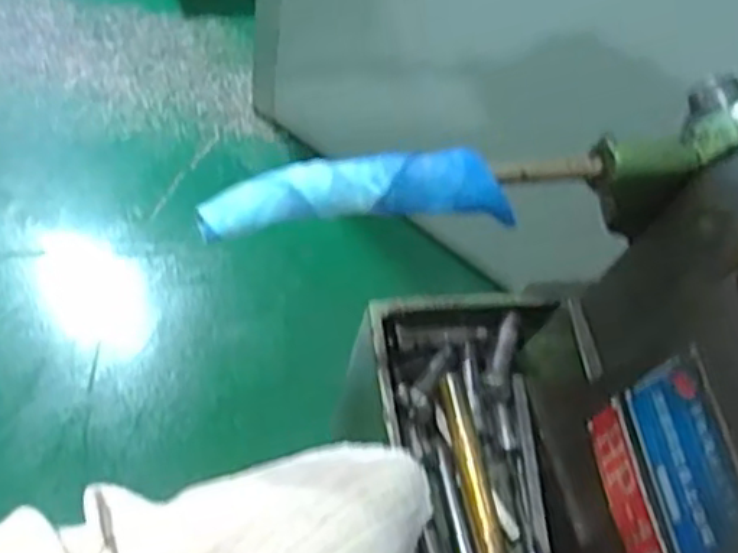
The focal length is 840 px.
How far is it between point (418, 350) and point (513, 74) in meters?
0.828

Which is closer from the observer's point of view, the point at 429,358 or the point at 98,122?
the point at 429,358

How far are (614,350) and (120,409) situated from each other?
987mm

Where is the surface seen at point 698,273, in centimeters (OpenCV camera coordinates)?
(16.5, -0.2, 43.9)

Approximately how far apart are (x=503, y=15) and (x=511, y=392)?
859mm

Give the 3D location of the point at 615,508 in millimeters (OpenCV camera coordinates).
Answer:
(140, 133, 497)

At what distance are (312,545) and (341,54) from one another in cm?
116.9

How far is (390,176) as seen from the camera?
417mm

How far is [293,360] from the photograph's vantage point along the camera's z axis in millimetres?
1408

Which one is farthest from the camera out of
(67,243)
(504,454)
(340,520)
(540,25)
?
(67,243)

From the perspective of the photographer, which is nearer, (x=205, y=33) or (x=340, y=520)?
(x=340, y=520)

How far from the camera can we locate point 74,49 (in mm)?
1737

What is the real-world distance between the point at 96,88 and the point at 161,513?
139.1cm

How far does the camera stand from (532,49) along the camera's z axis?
133.3 centimetres

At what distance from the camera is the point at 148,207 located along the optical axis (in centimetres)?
150.1

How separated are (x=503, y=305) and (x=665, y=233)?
19.5 cm

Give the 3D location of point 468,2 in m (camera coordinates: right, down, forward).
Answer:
(0.155, -0.430, 1.330)

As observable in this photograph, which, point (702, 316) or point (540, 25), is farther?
point (540, 25)

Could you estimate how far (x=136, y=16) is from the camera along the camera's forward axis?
1794 millimetres

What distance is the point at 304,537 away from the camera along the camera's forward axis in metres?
0.415

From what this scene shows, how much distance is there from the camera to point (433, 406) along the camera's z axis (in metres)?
0.603

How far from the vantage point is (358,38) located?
143.1 centimetres

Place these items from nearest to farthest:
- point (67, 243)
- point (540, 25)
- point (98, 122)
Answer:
point (540, 25), point (67, 243), point (98, 122)
